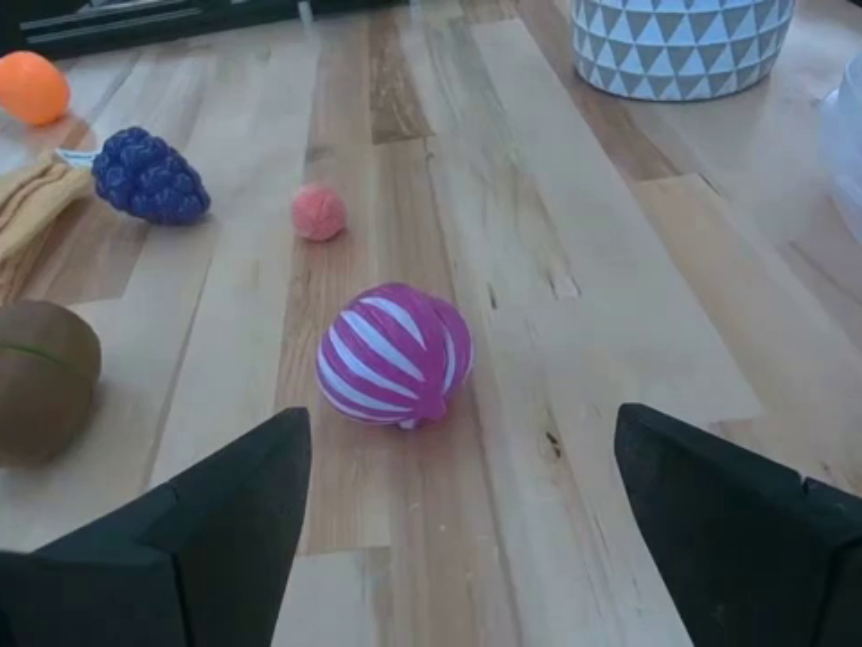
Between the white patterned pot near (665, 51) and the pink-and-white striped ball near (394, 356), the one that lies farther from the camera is the white patterned pot.
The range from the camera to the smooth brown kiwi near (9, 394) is 20 centimeters.
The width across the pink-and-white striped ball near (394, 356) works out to 5 centimeters.
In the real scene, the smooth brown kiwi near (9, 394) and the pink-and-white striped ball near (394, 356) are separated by 14 centimeters, point to point.
